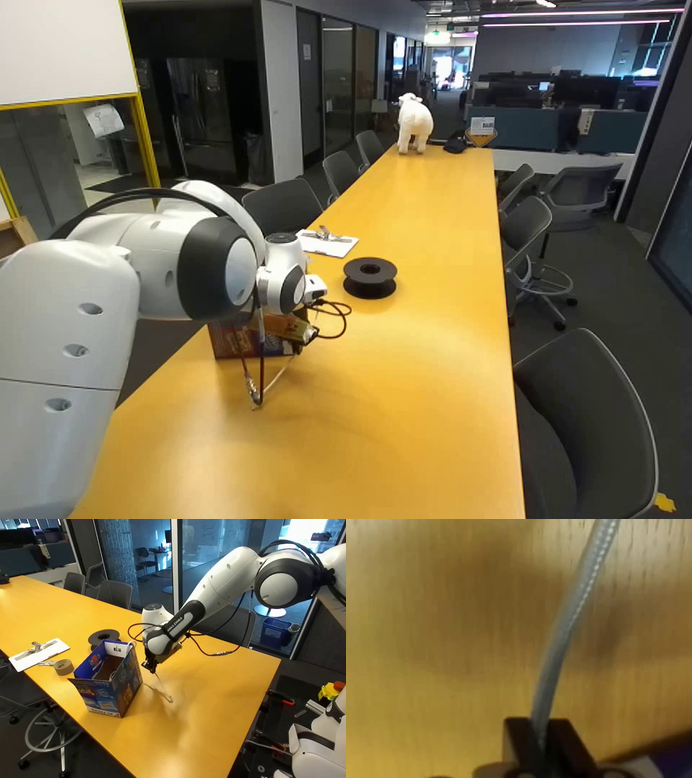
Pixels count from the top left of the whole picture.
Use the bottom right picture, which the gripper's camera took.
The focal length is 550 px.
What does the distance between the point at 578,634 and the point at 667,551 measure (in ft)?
0.148

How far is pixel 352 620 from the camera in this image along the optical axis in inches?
8.42

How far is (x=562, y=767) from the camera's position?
15.3 cm

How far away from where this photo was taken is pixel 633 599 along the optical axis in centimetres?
22.6

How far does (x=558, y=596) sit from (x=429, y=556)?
0.053 m

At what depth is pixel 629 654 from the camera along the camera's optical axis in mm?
236

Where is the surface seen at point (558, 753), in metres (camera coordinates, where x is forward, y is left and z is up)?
(0.156, -0.011, -0.030)

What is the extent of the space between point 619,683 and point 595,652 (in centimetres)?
1.9

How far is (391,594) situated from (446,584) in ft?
0.072

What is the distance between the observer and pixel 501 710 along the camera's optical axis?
9.40 inches

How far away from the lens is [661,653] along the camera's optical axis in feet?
0.778

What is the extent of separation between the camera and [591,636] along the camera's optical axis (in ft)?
0.754

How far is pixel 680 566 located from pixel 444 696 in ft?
0.351

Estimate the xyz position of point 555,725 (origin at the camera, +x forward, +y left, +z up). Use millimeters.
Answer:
(165, -11, -23)

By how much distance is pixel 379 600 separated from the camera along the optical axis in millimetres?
212

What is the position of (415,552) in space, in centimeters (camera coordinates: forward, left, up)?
(20.6, 3.9, 3.6)

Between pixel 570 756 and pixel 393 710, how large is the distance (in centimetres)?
10.9

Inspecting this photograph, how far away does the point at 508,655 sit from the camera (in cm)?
22.9
